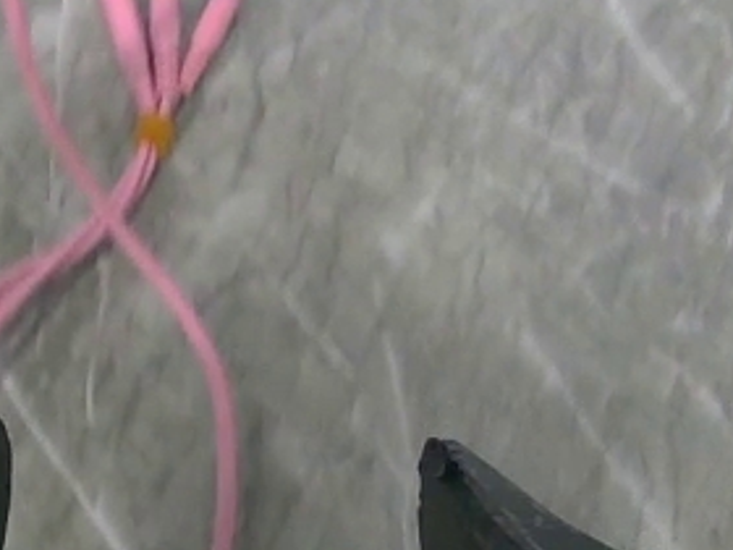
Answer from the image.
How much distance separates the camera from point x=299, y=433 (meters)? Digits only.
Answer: 0.271
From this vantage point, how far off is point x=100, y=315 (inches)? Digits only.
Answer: 10.6
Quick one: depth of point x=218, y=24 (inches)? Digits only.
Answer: 11.8
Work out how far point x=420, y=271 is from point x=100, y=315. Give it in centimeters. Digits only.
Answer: 9.0
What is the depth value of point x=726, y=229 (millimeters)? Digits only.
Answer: 322
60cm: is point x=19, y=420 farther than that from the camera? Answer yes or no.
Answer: No.
